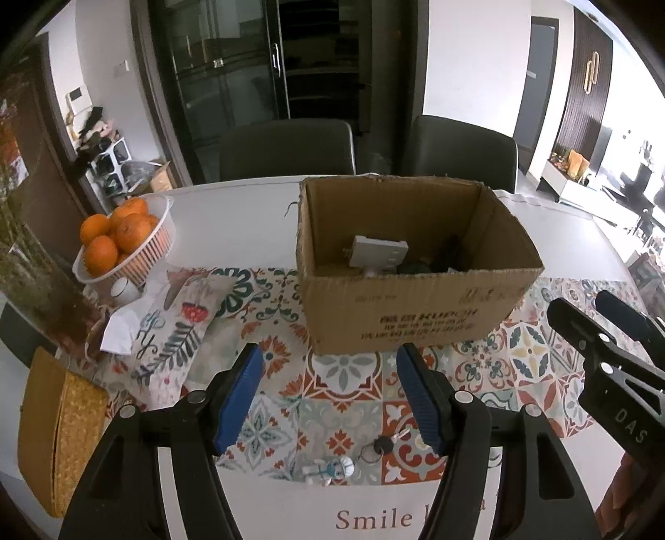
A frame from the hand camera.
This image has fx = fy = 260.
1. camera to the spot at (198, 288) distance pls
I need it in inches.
About 12.0 in.
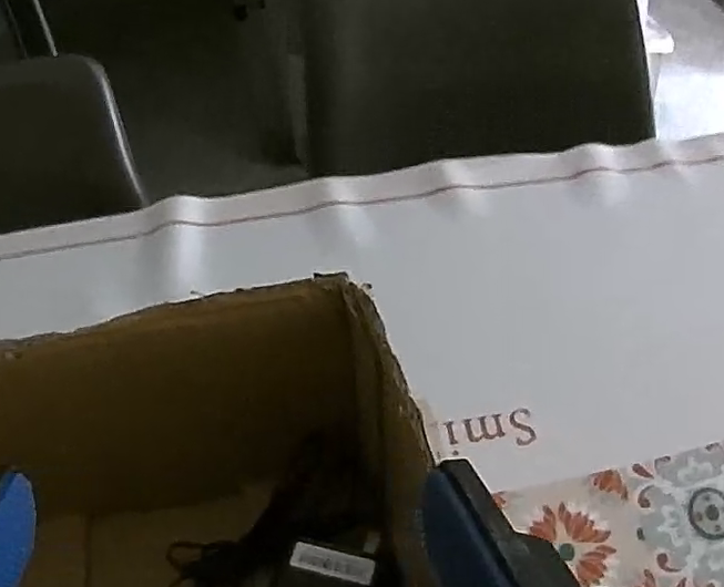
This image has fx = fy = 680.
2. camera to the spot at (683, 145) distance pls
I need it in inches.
About 22.3 in.
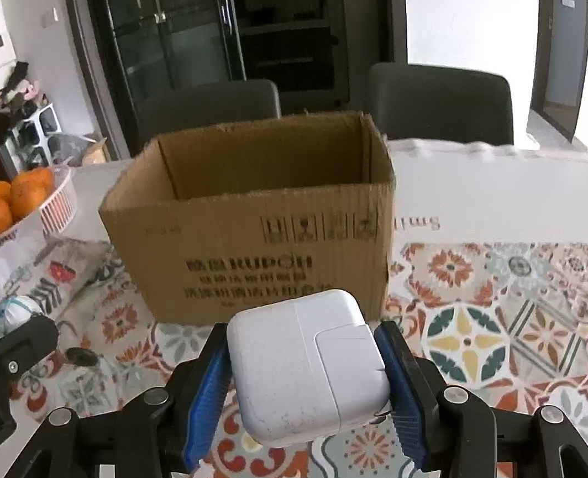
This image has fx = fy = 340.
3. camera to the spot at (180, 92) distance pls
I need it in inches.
About 27.9 in.
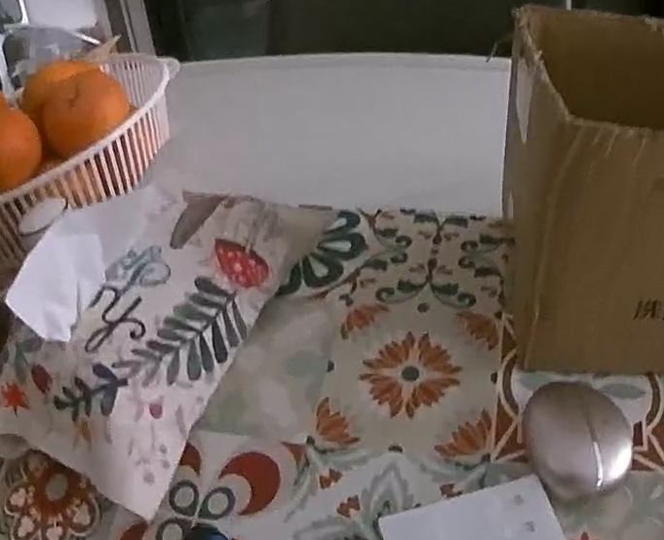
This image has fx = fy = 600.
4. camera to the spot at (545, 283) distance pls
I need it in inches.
About 9.9 in.
